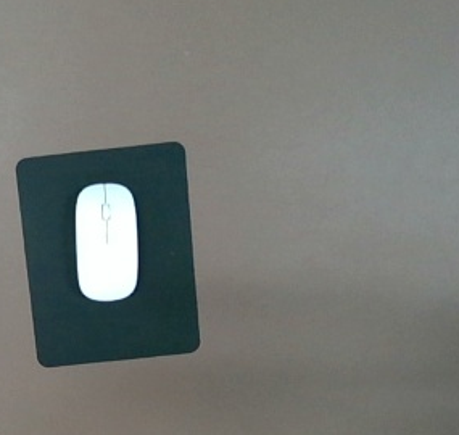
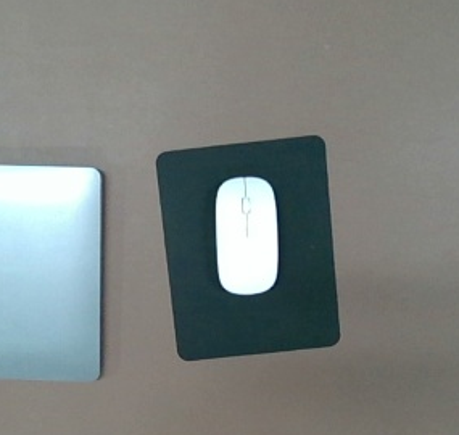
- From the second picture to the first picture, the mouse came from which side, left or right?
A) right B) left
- A) right
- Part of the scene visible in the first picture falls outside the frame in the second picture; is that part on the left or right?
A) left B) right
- B) right
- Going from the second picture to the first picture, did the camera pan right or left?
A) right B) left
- A) right
